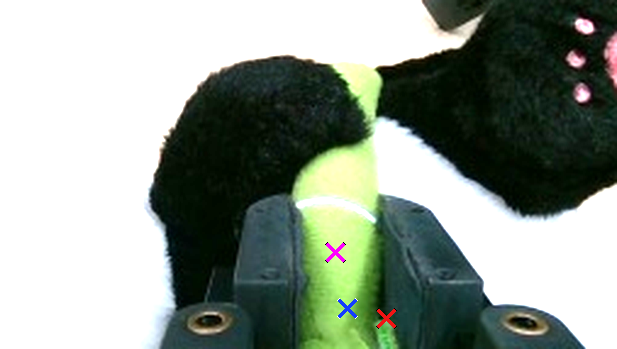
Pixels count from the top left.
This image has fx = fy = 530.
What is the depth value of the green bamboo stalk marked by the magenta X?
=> 9.5 centimetres.
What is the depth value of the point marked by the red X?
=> 9.0 centimetres.
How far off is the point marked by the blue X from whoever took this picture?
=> 8.8 centimetres.
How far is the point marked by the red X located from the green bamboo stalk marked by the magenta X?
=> 1.5 centimetres.
